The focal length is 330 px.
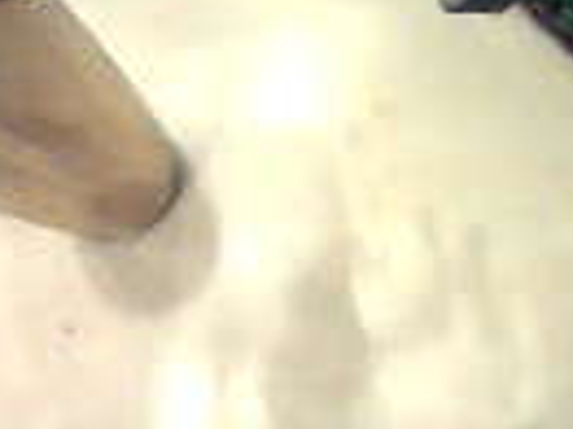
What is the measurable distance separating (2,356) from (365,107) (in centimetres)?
39.2

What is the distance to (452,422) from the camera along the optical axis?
0.220 meters

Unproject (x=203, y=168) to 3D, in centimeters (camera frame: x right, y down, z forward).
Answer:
(-6.3, -3.8, 27.1)

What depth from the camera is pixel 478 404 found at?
226 mm

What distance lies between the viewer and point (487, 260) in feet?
0.860

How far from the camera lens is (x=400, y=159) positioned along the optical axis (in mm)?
282

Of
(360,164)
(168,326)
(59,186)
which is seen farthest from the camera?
(360,164)

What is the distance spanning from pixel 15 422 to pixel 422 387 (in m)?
0.370

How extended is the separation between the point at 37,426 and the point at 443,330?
0.366 meters

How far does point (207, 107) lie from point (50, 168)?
0.176 m

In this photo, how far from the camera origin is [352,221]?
263mm

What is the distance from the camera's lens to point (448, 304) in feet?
0.815

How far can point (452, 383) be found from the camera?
0.754 feet

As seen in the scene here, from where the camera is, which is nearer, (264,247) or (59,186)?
(59,186)

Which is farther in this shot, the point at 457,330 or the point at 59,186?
the point at 457,330

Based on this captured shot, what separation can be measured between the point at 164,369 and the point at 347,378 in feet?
0.470

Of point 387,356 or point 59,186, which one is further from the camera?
point 387,356

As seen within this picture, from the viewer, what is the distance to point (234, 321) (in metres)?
0.235

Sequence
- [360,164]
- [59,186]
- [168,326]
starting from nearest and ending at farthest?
[59,186], [168,326], [360,164]

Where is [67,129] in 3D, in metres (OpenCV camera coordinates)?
(-0.084, -0.044, 0.126)

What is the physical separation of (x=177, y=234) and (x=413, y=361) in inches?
8.08

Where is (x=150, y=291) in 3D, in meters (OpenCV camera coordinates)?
(-0.104, 0.054, 0.239)

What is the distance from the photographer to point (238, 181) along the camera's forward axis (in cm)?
26.8
